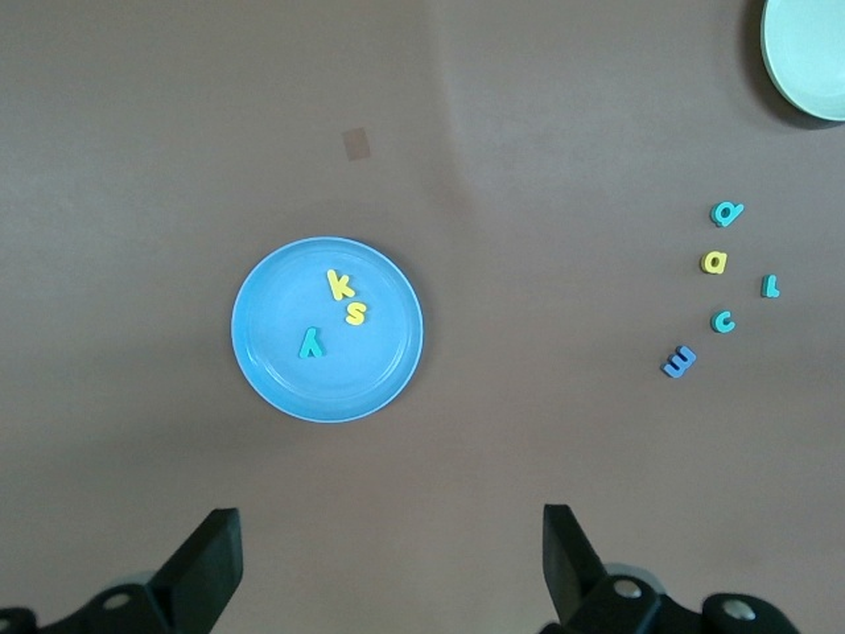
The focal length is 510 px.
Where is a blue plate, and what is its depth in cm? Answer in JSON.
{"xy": [326, 359], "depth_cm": 55.7}
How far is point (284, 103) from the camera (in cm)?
51.2
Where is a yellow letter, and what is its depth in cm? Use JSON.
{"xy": [357, 309], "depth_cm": 54.8}
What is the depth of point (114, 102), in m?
0.498
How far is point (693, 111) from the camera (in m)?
0.550
